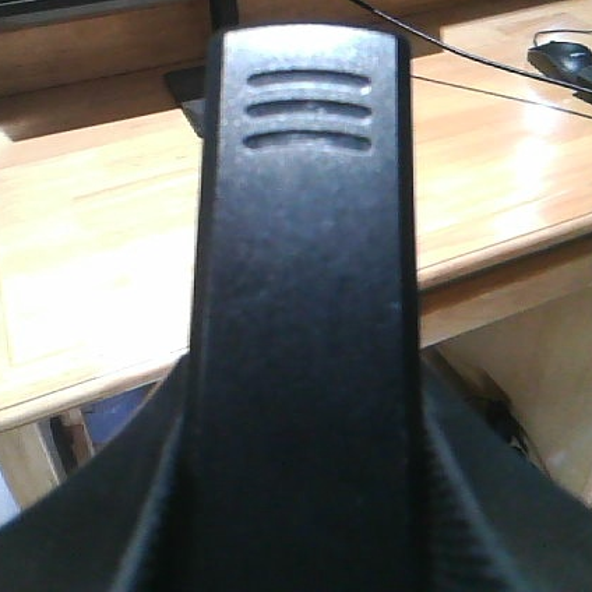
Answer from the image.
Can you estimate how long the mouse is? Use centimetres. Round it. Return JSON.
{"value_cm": 8}

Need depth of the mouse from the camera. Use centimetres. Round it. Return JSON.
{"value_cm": 87}

